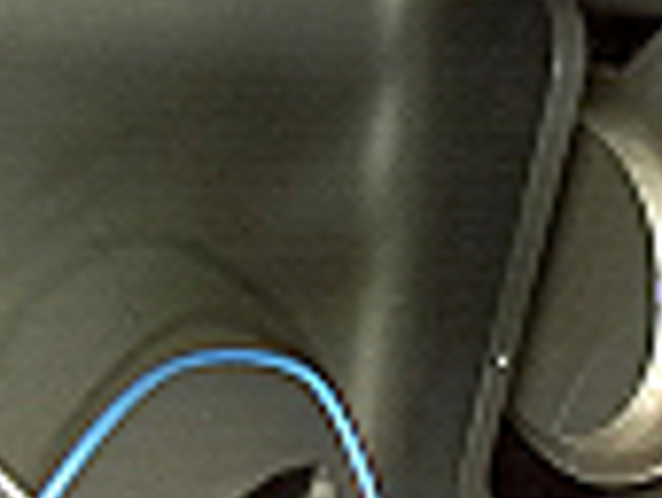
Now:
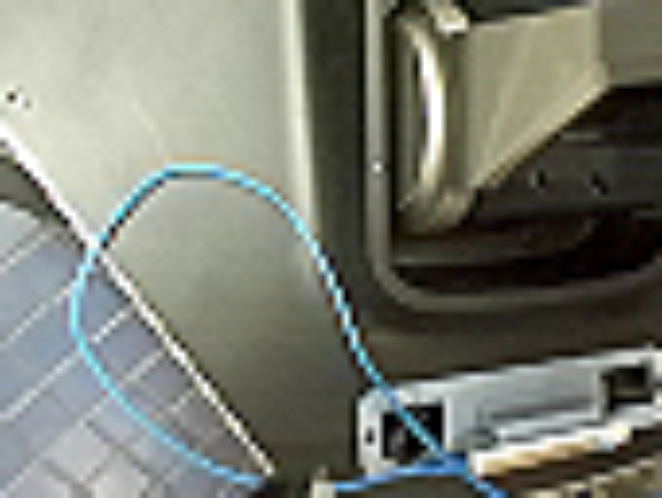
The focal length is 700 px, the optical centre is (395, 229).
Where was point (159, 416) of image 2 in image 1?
hidden
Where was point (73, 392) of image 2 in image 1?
out of view
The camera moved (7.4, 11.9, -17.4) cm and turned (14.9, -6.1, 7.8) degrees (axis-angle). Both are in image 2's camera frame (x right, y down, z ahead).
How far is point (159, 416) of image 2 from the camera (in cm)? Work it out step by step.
Same point in image 1: hidden, so can't triangulate
Estimated depth ≈ 68.3 cm
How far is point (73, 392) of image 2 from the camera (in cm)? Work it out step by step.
Same point in image 1: out of view, so can't triangulate
Estimated depth ≈ 65.4 cm
